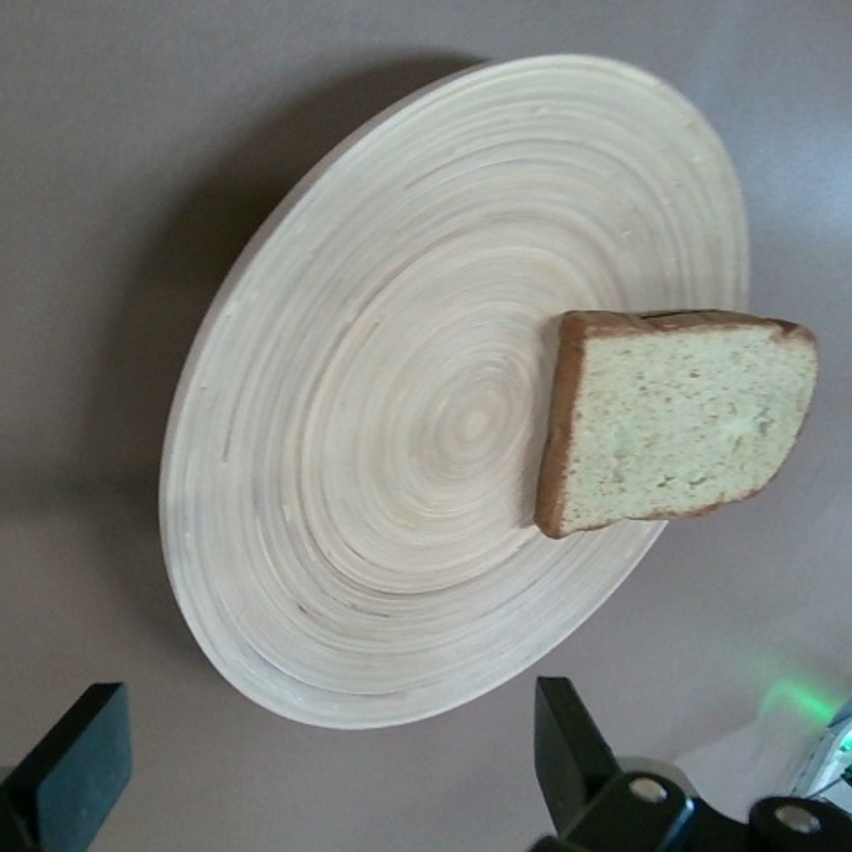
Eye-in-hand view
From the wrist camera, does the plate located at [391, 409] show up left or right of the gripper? Should be right.
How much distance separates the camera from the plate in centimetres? The plate sits about 28.7 cm away.
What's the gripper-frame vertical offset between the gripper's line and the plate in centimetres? A correction of 6.1 cm up.
